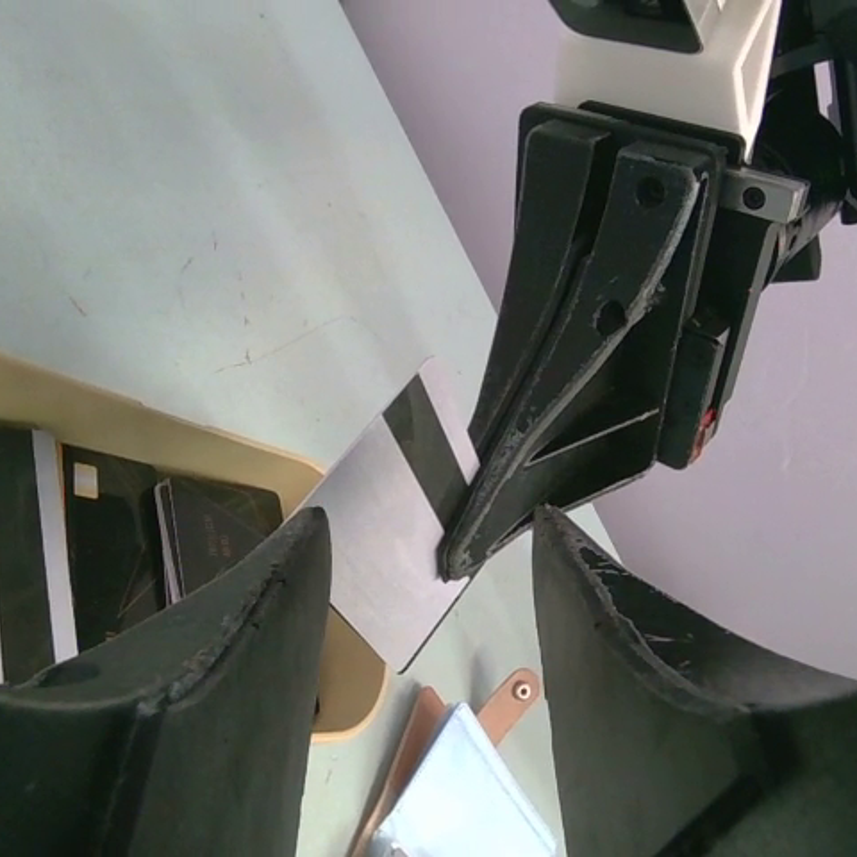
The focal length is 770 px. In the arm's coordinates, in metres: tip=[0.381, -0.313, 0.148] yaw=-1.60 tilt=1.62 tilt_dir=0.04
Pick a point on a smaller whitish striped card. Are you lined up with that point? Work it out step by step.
Smaller whitish striped card: at (388, 495)
Going straight down, the gripper lands at: (17, 709)
Offset right in the image ≈ 0.012 m
Offset up in the image ≈ 0.025 m
Image right, in the arm's axes = (cos(yaw), sin(yaw)) = (cos(-1.60), sin(-1.60)) = (-0.029, -1.000)
Image up, in the arm's axes = (-sin(yaw), cos(yaw)) = (1.000, -0.029)
Move = offset right × image right + offset up × image up = 0.012 × (-0.029, -1.000) + 0.025 × (1.000, -0.029) = (0.025, -0.013) m
Goal = tip + move = (0.381, -0.313) + (0.025, -0.013) = (0.406, -0.326) m
Distance to move = √(0.025² + (-0.013)²) = 0.028 m
Lined up (within 0.02 m)? 0.028 ≥ 0.02, so no
